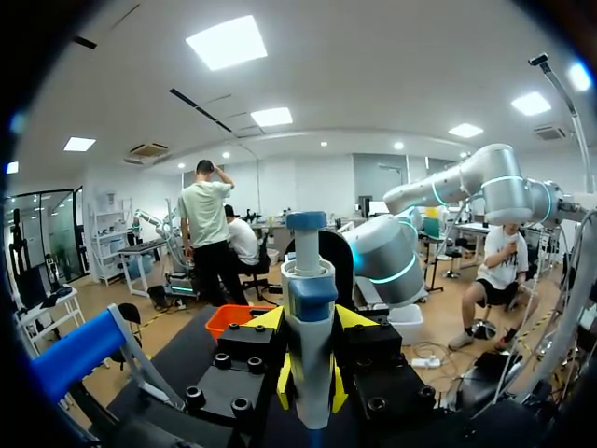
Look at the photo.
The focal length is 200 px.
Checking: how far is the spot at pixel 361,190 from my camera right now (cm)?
around 531.5 centimeters
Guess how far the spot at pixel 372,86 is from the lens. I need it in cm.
around 188.2 centimeters
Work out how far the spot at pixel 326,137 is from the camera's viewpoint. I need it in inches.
around 148.2 inches
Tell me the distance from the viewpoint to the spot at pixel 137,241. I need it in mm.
around 3498 millimeters
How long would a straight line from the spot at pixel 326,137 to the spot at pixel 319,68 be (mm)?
around 2229 millimeters
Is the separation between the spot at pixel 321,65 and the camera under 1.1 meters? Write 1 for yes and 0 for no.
0
